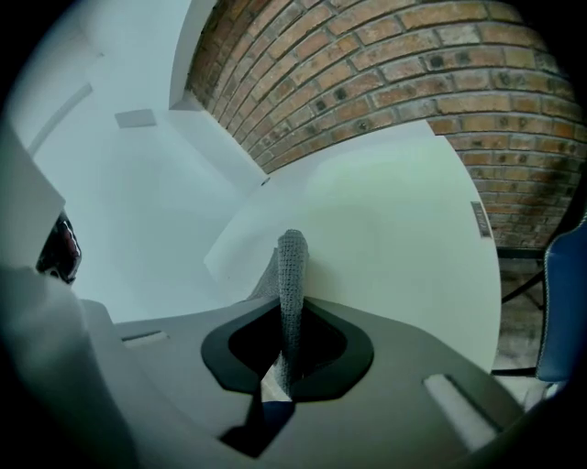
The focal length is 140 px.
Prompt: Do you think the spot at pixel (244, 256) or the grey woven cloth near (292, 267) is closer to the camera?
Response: The grey woven cloth near (292, 267)

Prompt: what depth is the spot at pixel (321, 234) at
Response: 0.258 m

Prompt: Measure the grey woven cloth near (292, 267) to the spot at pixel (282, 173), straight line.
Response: 0.615 m

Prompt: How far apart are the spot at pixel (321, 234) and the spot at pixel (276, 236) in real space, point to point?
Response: 0.128 m

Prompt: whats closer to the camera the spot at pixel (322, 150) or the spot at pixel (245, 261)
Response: The spot at pixel (245, 261)

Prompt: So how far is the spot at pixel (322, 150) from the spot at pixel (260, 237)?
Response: 0.419 m

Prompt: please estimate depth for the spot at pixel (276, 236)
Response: 0.342 m

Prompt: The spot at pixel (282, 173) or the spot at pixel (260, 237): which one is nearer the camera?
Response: The spot at pixel (260, 237)

